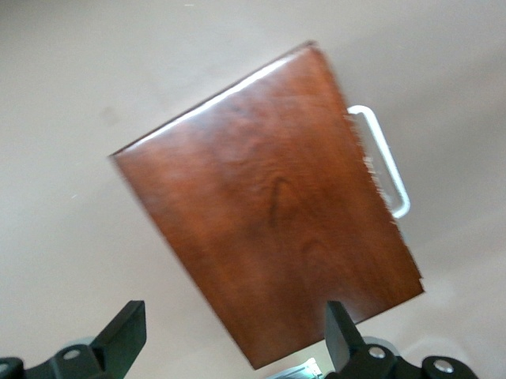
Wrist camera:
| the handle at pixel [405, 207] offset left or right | right by 217 mm |
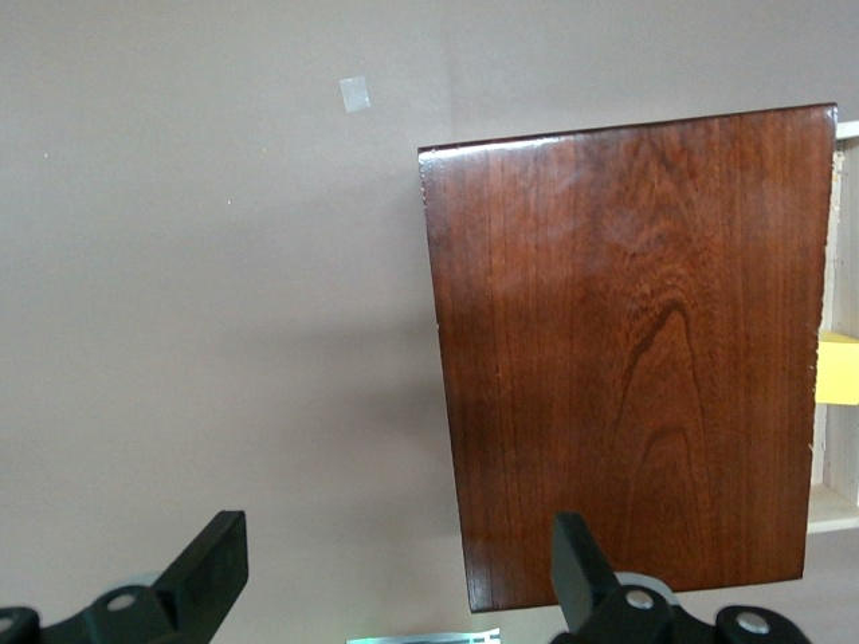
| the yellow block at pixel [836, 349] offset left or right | right by 311 mm |
